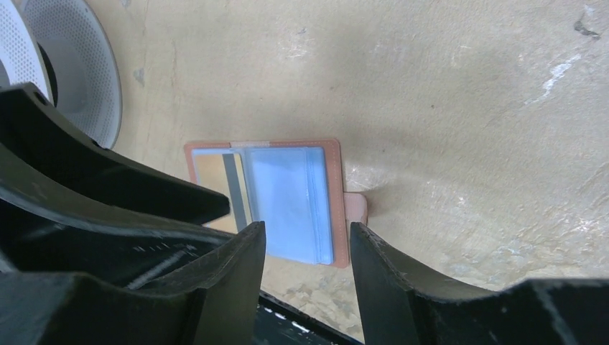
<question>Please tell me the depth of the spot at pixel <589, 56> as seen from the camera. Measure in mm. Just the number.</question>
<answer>151</answer>
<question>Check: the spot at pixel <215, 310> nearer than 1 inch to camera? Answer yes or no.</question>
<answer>No.</answer>
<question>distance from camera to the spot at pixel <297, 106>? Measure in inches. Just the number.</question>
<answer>9</answer>
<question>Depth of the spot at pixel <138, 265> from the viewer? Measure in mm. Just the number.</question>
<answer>133</answer>
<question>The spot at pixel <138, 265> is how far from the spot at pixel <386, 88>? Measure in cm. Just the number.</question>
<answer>17</answer>
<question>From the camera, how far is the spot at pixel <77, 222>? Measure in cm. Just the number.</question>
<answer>11</answer>
